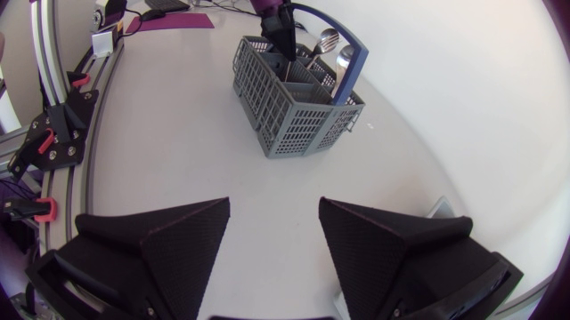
[request] Can you tell how far the point at x=103, y=166 is from the camera in meters?
[reply] 0.214 m
[request] How far is it from the basket at x=298, y=124 over to the point at x=319, y=144 in meters?
[reply] 0.083 m
[request] how far away is the basket at x=298, y=124 from the camera in this shot
In meters, please.
[reply] 0.277 m
[request] Need depth of the point at x=319, y=144 from the camera. In meters, please.
[reply] 0.344 m
[request] Compare the depth of the point at x=158, y=220 and the point at x=288, y=252; which is closer to the camera?
[reply] The point at x=158, y=220
[request] What distance separates the point at x=192, y=110 from the camera in meters?
[reply] 0.340 m
